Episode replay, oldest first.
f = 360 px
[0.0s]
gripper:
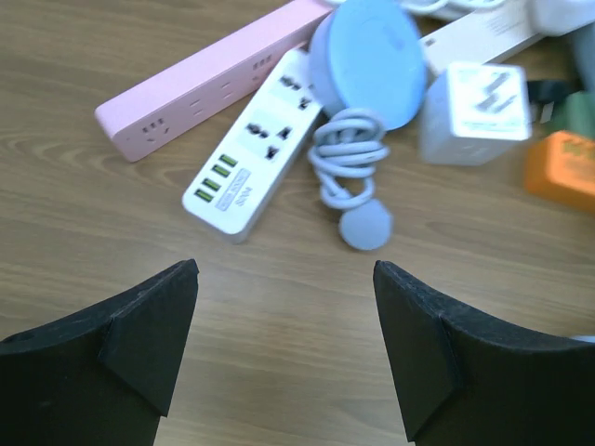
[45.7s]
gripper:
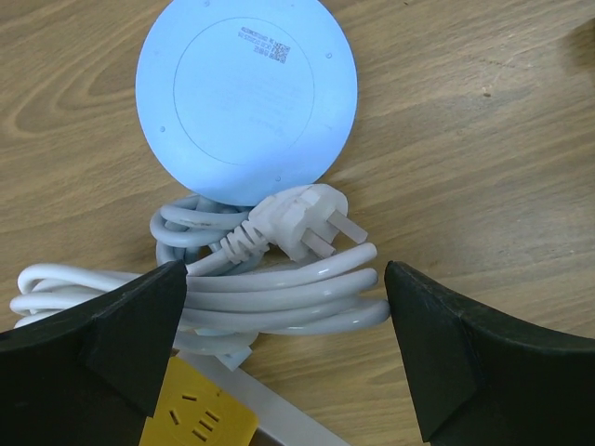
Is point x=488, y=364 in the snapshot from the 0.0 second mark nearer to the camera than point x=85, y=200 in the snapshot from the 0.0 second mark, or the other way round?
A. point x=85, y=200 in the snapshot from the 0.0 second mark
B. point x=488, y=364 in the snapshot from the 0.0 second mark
B.
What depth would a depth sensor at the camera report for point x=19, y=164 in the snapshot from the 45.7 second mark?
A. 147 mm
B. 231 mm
B.
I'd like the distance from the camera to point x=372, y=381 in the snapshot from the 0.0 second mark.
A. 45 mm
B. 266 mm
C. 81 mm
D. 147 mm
B.
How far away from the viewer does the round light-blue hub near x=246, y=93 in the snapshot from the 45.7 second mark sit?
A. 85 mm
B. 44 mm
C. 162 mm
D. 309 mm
C.
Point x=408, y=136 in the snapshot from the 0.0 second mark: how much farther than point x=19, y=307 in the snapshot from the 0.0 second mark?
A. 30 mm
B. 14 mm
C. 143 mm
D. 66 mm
D.
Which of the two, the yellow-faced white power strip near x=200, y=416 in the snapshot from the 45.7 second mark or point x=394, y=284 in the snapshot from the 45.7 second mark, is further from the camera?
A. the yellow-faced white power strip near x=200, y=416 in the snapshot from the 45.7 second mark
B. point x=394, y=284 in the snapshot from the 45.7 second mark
A.
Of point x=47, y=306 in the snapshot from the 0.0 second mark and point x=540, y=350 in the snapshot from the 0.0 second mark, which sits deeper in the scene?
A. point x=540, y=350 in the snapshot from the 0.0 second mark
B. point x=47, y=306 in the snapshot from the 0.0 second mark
B.
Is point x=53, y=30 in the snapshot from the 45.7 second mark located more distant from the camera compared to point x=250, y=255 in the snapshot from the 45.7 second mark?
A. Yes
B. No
A.
